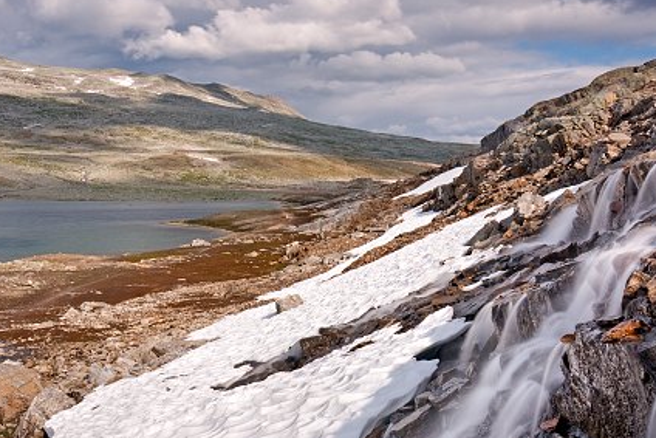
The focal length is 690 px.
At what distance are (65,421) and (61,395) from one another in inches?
68.4

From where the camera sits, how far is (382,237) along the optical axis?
37887 mm

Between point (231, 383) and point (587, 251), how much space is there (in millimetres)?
7521

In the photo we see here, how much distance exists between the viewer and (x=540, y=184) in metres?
27.9

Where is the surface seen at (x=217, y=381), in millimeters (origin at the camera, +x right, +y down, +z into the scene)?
(-2486, 3651, 15098)

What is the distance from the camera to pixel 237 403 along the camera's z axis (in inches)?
500

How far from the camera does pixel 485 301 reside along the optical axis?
40.9 feet

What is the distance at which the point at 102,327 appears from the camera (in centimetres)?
3030

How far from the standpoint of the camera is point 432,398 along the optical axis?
964 cm

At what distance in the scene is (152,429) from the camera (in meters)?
12.7

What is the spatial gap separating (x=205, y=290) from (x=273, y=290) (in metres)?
6.52

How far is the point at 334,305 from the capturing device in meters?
20.1

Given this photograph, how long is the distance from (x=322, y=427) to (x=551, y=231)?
29.6 feet

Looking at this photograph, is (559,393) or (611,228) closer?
(559,393)

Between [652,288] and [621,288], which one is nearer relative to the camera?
[652,288]

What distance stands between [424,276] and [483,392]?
991cm

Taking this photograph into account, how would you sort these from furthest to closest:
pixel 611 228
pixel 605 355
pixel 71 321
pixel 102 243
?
1. pixel 102 243
2. pixel 71 321
3. pixel 611 228
4. pixel 605 355

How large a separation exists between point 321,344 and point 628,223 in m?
6.56

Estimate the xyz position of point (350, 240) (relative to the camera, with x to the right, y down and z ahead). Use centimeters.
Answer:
(137, 140, 4346)

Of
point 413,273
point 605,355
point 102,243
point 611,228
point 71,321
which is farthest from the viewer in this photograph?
point 102,243

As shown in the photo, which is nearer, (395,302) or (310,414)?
(310,414)

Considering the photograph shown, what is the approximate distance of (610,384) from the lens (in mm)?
6976

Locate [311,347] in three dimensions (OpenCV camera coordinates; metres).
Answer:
(-0.36, 2.80, 14.79)
